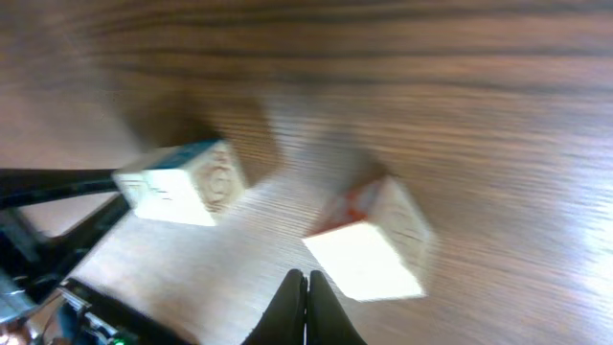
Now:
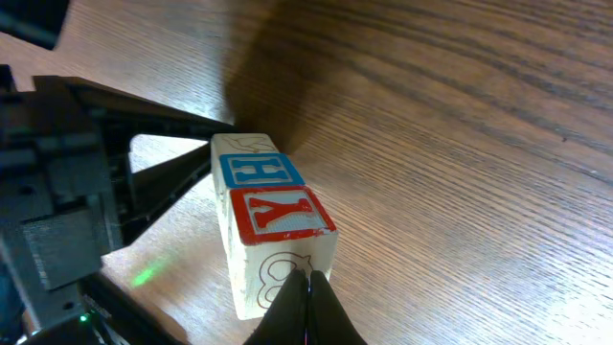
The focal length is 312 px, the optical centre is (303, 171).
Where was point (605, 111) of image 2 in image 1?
[253, 24]
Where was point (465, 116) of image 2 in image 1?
[196, 71]
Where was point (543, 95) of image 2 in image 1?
[218, 30]
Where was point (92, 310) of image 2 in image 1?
[125, 337]
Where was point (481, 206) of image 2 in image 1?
[249, 139]
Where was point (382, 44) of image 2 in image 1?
[129, 42]
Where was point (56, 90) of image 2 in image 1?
moved
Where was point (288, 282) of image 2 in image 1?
on the gripper
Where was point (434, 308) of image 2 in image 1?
[285, 242]
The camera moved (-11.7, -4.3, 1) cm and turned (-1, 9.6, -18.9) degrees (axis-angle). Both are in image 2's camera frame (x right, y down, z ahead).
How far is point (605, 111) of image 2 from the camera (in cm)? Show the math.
Match in image 1: (253, 24)
Lens distortion: small
Without the rotation = (253, 24) rotated by (1, -9.6, 18.9) degrees = (252, -4)
Disparity in x = 252 − 605 = -353 px
Pixels from centre = 252 − 303 = -51 px
Depth = (focal length × move right − pixels from centre × move ahead) ÷ disparity = (312 × (-11.7) − (-51) × 1) ÷ (-353) = (-3650.4 − (-51)) ÷ (-353) = -3599.4 ÷ (-353) = 10.2 cm
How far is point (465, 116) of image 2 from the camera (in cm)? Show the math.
Match in image 1: (196, 71)
Lens distortion: small
Without the rotation = (196, 71) rotated by (1, -9.6, 18.9) degrees = (177, 18)
Disparity in x = 177 − 465 = -288 px
Pixels from centre = 177 − 303 = -126 px
Depth = (focal length × move right − pixels from centre × move ahead) ÷ disparity = (312 × (-11.7) − (-126) × 1) ÷ (-288) = (-3650.4 − (-126)) ÷ (-288) = -3524.4 ÷ (-288) = 12.2 cm
